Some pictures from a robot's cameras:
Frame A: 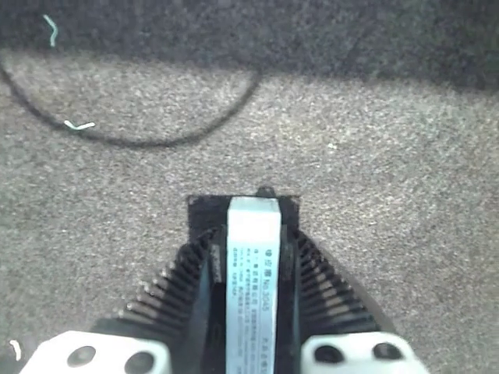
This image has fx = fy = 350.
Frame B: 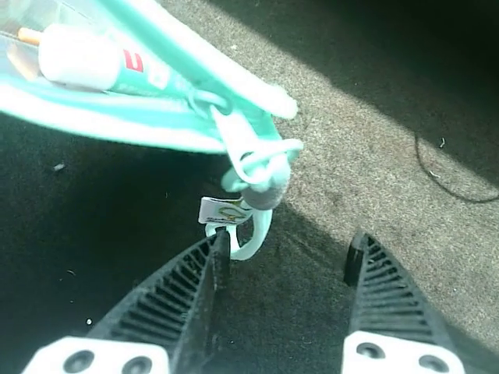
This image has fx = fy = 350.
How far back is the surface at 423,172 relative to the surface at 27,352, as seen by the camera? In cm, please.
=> 4.7
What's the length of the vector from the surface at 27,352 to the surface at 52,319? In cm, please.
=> 2.5
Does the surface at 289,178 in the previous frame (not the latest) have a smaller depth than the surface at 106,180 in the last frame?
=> yes
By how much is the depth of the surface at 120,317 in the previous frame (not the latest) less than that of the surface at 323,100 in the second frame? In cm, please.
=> 19.8
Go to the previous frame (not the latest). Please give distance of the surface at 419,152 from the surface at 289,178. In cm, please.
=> 4.1
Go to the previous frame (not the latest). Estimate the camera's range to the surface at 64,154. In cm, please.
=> 11.0
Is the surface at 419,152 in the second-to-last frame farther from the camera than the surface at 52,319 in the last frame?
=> no
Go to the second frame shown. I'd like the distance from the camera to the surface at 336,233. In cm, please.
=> 26.2
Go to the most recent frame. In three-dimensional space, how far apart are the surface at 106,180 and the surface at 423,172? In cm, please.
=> 24.1
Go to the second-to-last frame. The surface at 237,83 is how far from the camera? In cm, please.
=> 10.5
